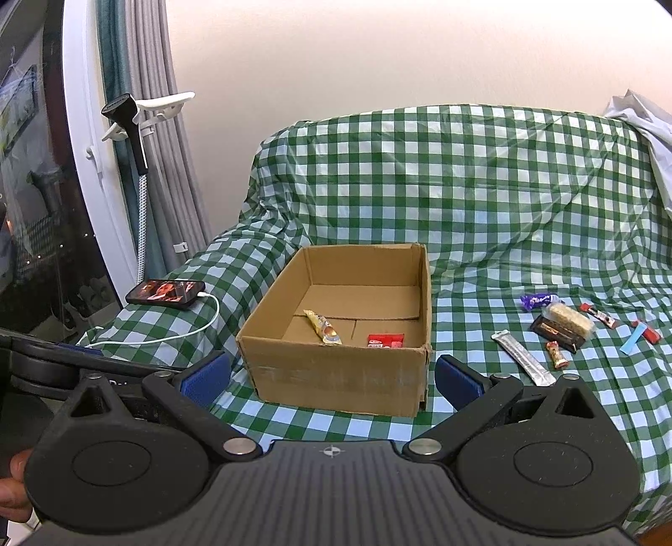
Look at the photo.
- Camera-to-yellow snack packet at (324,328) range (inches)? No need to be exact.
- around 22 in
- For this image, is the pale cereal bar at (569,318) less than 30 in away from the camera? Reply YES or NO.
- YES
- For the point at (482,174) and the silver stick at (523,358), which is farther from the camera?
- the point at (482,174)
- please estimate depth for the open cardboard box at (336,376)
(Unit: inches) No need to be exact.
- around 17 in
- I'd like the distance from the camera to the point at (236,239). (Unit: inches) No need to be exact.
- around 29 in
- Give me the depth of the purple wrapper at (536,299). (Unit: inches) No need to be exact.
- around 23 in
